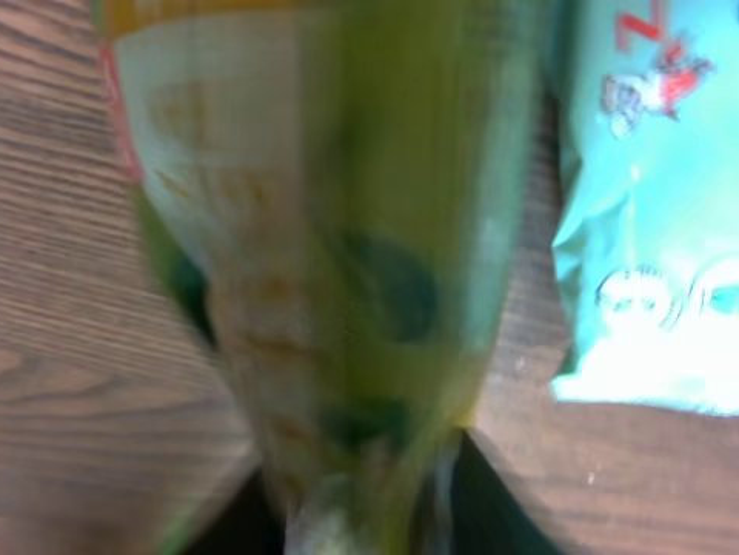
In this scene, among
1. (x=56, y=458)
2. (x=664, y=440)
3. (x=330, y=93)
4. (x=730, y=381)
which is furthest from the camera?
(x=56, y=458)

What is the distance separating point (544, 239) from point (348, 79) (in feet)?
0.229

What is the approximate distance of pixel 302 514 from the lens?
66 mm

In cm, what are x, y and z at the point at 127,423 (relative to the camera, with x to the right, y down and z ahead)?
(-8.9, 5.4, 18.2)

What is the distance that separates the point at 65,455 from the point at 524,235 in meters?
0.199

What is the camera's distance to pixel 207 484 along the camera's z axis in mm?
199

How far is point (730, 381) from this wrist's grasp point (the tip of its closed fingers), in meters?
0.076

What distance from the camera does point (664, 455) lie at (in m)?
0.154

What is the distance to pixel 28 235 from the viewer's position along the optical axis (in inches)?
5.41

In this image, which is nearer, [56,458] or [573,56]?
[573,56]

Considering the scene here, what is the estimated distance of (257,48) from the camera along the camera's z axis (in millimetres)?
66

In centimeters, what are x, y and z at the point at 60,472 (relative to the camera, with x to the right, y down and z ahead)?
(-13.1, 8.3, 20.9)

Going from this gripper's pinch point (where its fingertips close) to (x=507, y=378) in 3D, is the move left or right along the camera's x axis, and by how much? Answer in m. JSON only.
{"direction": "right", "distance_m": 0.042}

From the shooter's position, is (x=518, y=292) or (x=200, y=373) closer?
(x=518, y=292)

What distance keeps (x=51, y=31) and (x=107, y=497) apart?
0.191 m

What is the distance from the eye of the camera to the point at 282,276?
0.072m

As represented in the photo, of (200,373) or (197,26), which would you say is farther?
(200,373)

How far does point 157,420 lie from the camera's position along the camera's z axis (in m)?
0.178

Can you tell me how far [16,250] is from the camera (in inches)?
5.56

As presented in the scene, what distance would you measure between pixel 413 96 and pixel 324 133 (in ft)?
0.044

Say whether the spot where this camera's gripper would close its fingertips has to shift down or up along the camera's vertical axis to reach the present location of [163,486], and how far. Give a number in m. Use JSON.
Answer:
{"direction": "down", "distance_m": 0.052}

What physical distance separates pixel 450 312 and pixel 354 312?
0.050ft

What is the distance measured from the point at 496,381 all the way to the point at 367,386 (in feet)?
0.284

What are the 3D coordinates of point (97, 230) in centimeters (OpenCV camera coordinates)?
(-7.3, -1.3, 13.4)

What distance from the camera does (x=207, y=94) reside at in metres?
0.070

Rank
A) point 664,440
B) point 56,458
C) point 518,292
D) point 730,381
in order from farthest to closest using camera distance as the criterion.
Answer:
point 56,458 → point 664,440 → point 518,292 → point 730,381

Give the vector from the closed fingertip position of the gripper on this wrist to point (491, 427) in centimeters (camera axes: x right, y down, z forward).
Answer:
(4.1, 1.3, 6.2)
